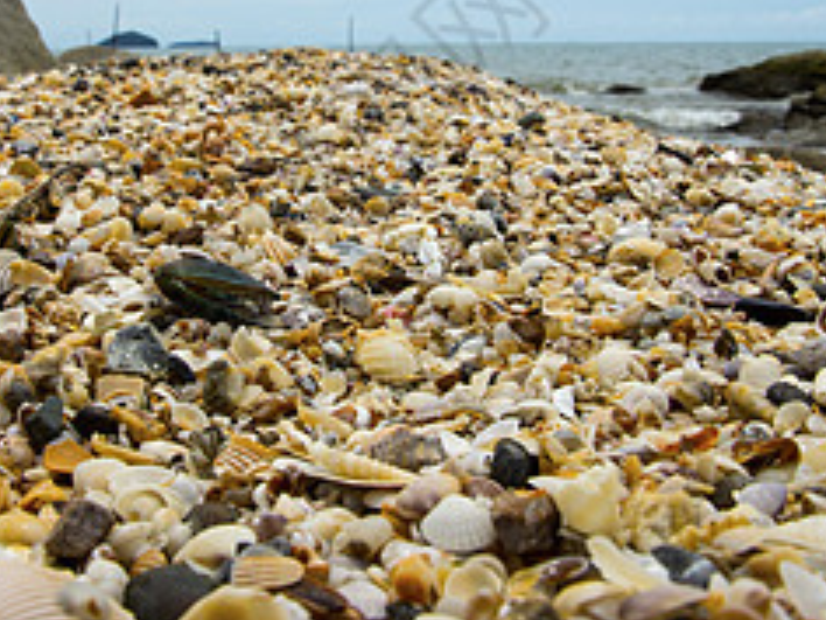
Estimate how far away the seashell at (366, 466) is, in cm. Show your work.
Opposite edges: (308, 453), (406, 486)
Actual size ~ 2.3 cm
Size in the image = sqrt((406 - 308)**2 + (486 - 453)**2) = 103 px
Focal length ~ 1130 px
Depth = focal length * actual size / size in the image = 1130 * 2.3 / 103 = 25.2 cm
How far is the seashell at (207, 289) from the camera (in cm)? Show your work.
Opposite edges: (152, 269), (273, 312)
Actual size ~ 4.1 cm
Size in the image = sqrt((273 - 152)**2 + (312 - 269)**2) = 128 px
Depth = focal length * actual size / size in the image = 1130 * 4.1 / 128 = 36.2 cm
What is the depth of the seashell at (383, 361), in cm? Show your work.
Opposite edges: (353, 357), (419, 357)
Actual size ~ 1.9 cm
Size in the image = 419 - 353 = 66 px
Depth = focal length * actual size / size in the image = 1130 * 1.9 / 66 = 32.5 cm
